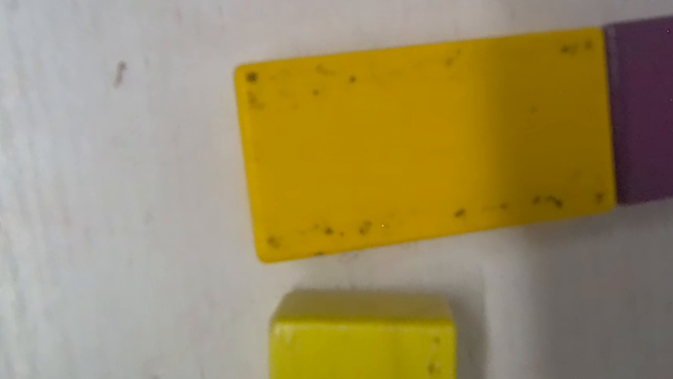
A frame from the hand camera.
(1) Please, the length of the bright yellow rectangular block @ x=402, y=145?
Solution: 6.0 cm or so.
